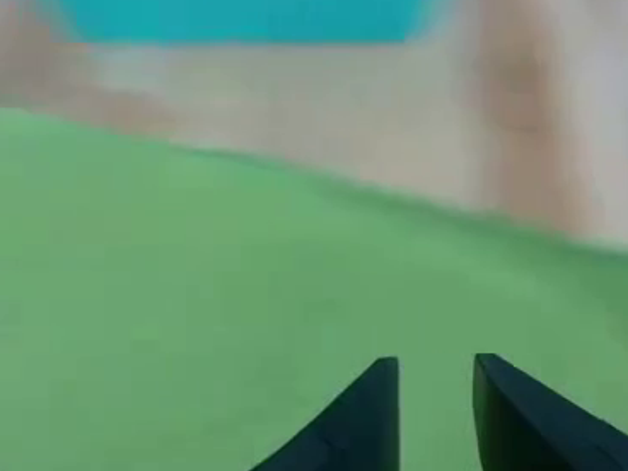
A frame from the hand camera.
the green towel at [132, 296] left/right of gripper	left
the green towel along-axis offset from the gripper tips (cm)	9.1
